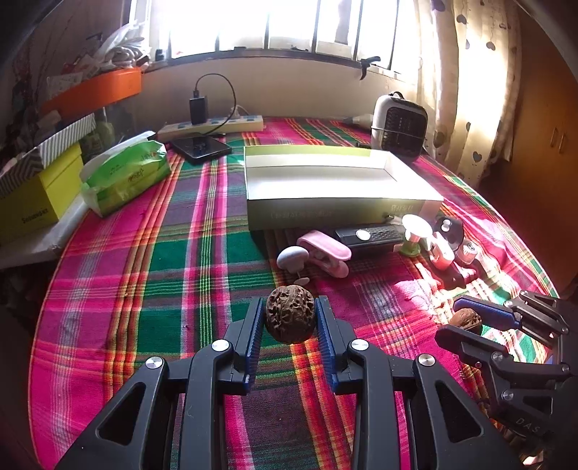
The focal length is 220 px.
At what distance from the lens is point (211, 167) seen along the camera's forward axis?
1.034 feet

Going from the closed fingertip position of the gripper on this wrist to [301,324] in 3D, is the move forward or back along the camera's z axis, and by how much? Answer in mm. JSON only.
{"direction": "back", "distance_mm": 27}

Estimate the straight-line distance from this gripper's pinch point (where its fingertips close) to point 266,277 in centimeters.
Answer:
5.3

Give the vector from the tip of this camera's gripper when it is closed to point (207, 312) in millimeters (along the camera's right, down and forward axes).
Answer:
(-60, 15, 22)

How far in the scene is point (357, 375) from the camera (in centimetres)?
6.6

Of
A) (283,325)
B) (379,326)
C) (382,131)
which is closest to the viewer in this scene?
(283,325)

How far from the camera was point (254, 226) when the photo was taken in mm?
214

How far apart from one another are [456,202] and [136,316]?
475 mm

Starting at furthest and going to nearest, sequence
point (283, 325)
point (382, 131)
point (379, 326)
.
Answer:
point (382, 131) → point (379, 326) → point (283, 325)

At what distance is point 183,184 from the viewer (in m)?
0.279

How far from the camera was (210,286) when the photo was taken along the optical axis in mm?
169

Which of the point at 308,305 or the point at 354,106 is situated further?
the point at 354,106

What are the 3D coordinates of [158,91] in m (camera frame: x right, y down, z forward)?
(-0.366, -0.435, 0.434)

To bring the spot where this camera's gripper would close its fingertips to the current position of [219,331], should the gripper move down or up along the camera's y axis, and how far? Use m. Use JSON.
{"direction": "down", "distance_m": 0.025}

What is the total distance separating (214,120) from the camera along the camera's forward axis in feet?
1.499

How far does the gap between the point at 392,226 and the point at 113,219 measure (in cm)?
32.8

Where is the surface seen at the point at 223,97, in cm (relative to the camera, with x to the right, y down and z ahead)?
(-18.7, -42.3, 51.2)

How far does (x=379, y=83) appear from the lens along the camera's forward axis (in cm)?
55.0

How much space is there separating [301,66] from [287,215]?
568mm

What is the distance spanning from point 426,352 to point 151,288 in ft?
0.754

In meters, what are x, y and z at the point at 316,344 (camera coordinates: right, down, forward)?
(0.019, 0.067, 0.141)

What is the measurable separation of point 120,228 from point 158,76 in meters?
0.520

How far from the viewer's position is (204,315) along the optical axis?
0.151 m

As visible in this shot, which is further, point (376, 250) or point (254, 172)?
point (254, 172)

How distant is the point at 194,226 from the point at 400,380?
0.220m

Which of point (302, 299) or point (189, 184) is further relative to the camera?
point (189, 184)

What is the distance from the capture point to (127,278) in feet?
0.539
